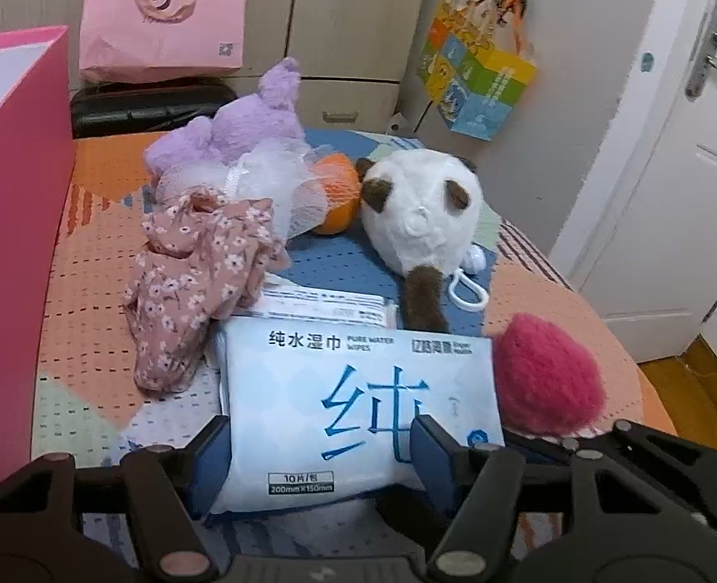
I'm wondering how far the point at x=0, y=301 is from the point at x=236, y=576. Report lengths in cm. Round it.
It comes to 14 centimetres.

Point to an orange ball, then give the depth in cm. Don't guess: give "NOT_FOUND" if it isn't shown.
x=340, y=194, 26 centimetres

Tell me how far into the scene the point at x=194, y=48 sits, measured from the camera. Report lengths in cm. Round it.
Estimated at 75 centimetres.

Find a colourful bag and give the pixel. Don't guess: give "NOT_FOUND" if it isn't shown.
x=478, y=80

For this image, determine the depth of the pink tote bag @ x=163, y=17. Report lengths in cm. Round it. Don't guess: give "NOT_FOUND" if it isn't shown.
Somewhere near 70 centimetres.

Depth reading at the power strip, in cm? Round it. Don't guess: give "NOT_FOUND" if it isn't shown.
NOT_FOUND

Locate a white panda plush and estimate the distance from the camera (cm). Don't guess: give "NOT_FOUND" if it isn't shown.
x=422, y=219, 24 centimetres

